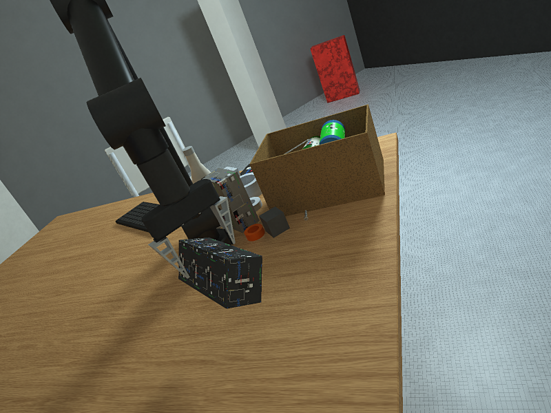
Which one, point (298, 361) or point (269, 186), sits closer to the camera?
point (298, 361)

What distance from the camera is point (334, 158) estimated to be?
99.4 cm

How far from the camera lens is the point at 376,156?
3.348 ft

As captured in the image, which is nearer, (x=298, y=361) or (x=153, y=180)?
(x=153, y=180)

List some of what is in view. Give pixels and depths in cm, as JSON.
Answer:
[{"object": "block", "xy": [274, 221], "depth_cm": 102.6}, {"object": "box", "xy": [222, 271], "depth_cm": 64.3}]

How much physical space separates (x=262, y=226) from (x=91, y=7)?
60.0cm

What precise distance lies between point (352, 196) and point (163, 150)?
0.55 m

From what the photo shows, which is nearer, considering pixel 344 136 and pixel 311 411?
pixel 311 411

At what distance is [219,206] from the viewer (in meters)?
1.14

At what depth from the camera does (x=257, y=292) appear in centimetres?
66.3

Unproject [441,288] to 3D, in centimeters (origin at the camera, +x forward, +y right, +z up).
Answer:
(171.4, 68.6, -33.7)

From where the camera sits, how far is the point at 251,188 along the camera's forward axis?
1261 millimetres

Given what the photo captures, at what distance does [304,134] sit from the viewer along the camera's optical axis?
1.19m

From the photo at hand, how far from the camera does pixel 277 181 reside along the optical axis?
1.06 meters

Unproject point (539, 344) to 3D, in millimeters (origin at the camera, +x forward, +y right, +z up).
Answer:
(1358, 864, -452)

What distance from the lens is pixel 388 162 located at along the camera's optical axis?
1.16 m

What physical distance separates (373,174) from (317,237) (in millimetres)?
205

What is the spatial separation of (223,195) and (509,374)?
106.3 cm
